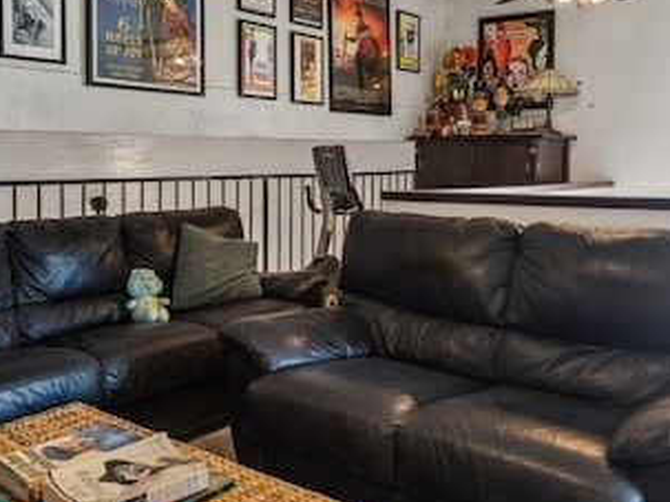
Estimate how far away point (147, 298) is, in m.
3.31
